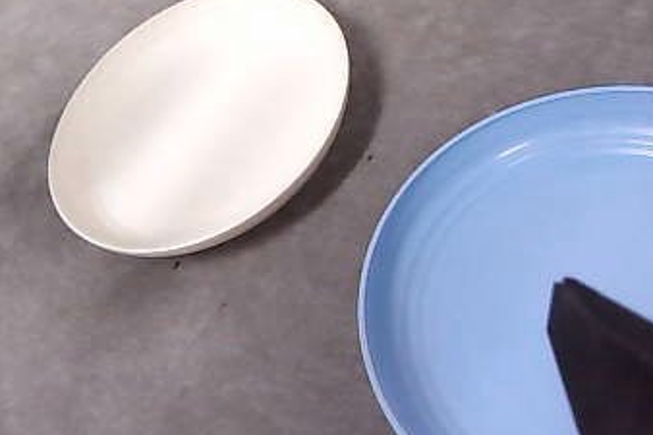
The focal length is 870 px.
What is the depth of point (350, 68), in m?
0.516
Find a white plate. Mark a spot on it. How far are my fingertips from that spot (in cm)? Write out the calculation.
Where the fingertips would meet: at (237, 309), depth ≈ 12.3 cm
White plate: at (199, 120), depth ≈ 54.0 cm
Forward = object depth - fingertip depth = 54.0 - 12.3 = 41.7 cm
Right of the fingertips ≈ -2.0 cm
Down from the fingertips ≈ -1.6 cm
Total distance = √(forward² + right² + down²) = √(41.7² + (-2.0)² + (-1.6)²) = 41.8 cm
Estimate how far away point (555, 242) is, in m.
0.384
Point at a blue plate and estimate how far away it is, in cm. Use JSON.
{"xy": [624, 223], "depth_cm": 37.8}
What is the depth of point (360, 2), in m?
0.549
